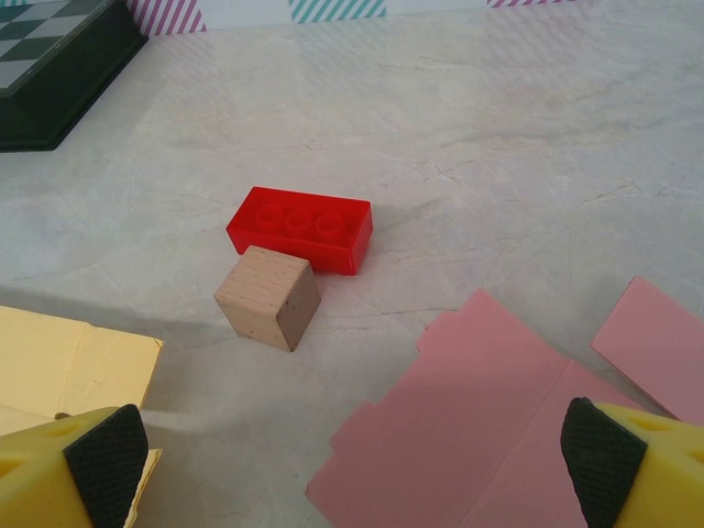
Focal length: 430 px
Moving the flat pink paper cutout over to the red brick at column 299, row 227 requires a horizontal shift in the frame to the left.
Considering only the image's vertical axis, the way the wooden cube at column 267, row 296 lies from the flat pink paper cutout is up.
Relative to the gripper, the wooden cube at column 267, row 296 is on the left.
